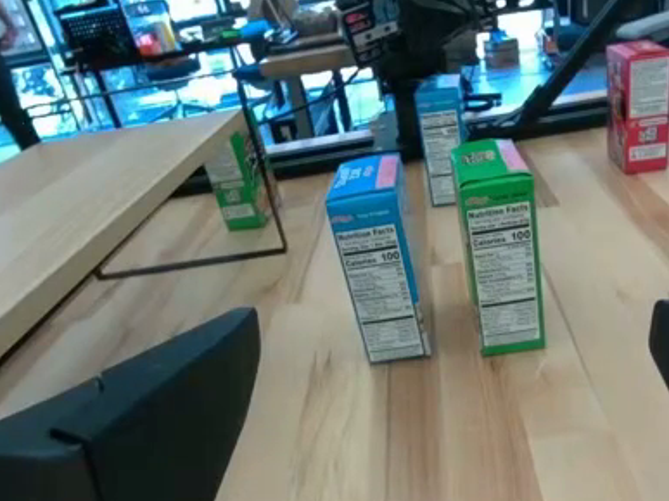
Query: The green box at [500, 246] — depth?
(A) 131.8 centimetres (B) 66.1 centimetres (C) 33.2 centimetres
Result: (C)
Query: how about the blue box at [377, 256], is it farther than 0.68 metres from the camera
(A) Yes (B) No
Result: (B)
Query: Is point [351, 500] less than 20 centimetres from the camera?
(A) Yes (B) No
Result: (B)
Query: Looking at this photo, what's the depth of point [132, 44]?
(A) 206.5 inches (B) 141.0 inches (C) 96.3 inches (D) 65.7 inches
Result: (B)
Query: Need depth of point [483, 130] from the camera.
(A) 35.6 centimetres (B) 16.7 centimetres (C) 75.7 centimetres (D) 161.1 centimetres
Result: (C)
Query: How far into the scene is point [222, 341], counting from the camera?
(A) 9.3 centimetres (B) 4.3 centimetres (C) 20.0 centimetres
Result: (A)
